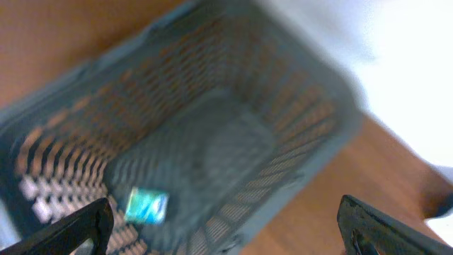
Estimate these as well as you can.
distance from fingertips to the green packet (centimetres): 40.5
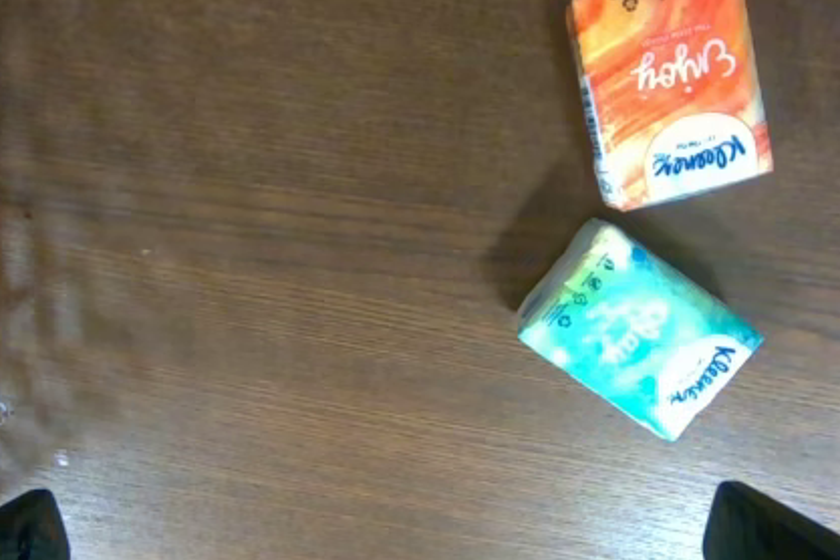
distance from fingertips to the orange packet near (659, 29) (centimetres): 18.7
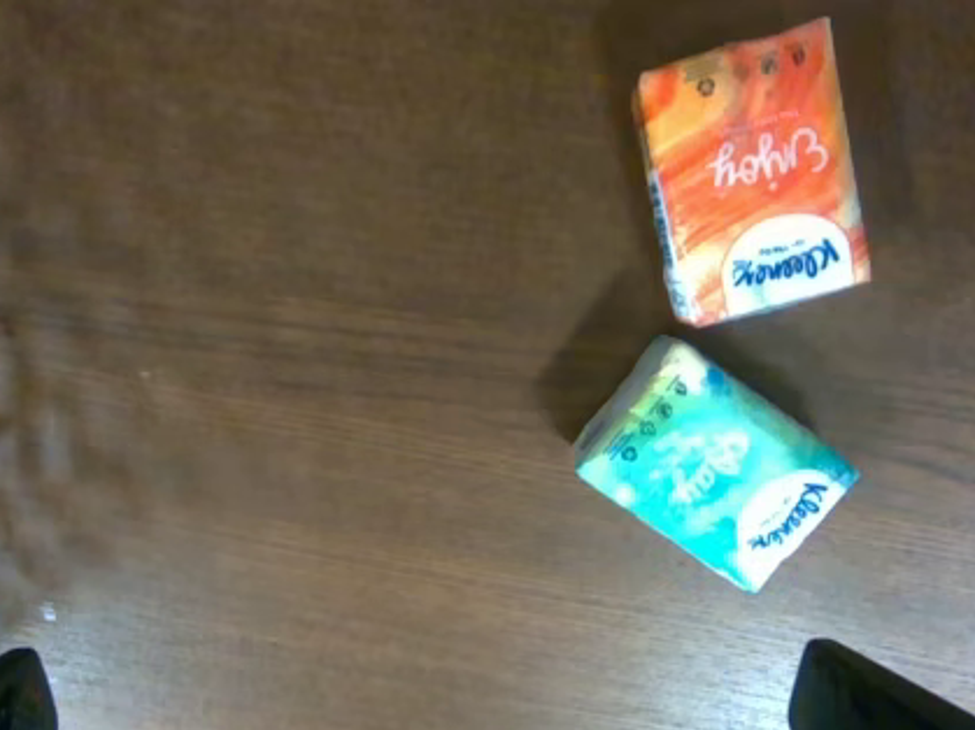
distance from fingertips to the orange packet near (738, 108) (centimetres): 18.9
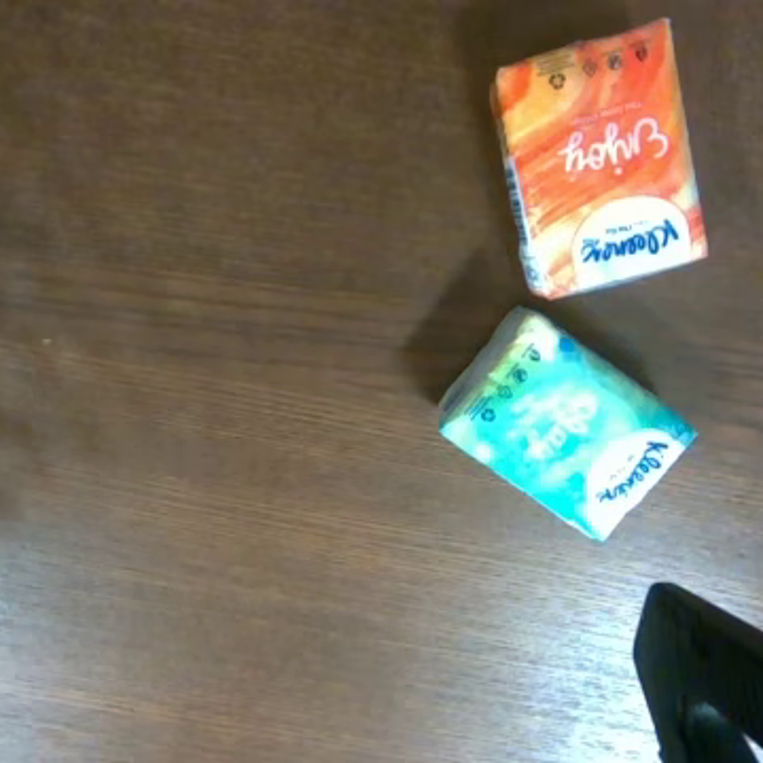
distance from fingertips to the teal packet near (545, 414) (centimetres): 16.4
